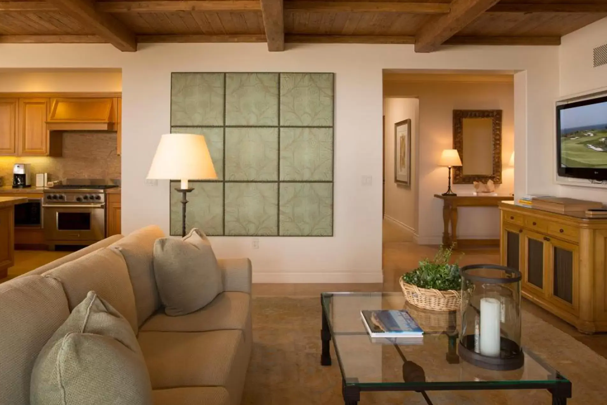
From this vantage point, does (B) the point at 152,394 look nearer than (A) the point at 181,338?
Yes

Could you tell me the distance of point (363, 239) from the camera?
16.0 feet

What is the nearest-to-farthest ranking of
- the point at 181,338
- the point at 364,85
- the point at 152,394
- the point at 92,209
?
the point at 152,394, the point at 181,338, the point at 364,85, the point at 92,209

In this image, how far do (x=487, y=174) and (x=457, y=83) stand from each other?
1.39 m

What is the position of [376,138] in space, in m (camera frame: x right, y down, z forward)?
(0.76, -0.67, 4.77)

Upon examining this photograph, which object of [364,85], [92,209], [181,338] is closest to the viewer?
[181,338]

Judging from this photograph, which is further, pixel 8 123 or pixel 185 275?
pixel 8 123

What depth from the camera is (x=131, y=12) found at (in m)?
3.76

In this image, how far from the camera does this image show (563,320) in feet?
12.2

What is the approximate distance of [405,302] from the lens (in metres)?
2.62

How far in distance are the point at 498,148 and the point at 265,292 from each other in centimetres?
428

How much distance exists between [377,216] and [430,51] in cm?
180

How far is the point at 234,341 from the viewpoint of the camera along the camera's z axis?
6.94 ft

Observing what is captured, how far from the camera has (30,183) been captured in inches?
261

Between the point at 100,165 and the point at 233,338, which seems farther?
the point at 100,165

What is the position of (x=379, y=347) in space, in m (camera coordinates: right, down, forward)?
(0.32, 0.61, 2.04)

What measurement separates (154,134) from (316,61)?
185 centimetres

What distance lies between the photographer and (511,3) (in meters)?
3.59

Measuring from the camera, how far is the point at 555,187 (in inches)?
185

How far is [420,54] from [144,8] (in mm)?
2751

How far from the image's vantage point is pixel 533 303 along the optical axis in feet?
13.7

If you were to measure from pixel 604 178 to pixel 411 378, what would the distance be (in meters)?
3.13

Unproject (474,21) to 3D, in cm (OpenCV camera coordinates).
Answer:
(152, -162, 400)
